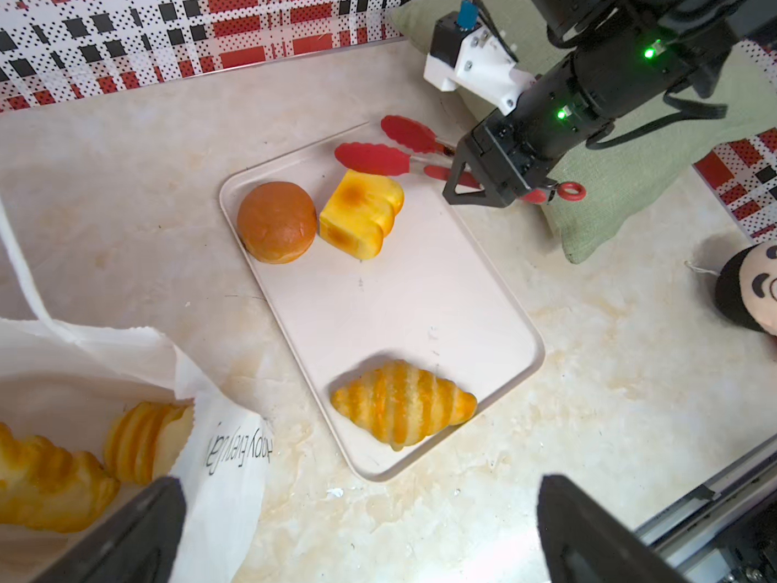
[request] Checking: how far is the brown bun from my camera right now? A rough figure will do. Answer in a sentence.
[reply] From the lens, the brown bun is about 42 cm away.
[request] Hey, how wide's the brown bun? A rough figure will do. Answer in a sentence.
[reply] Side to side, the width of the brown bun is about 9 cm.
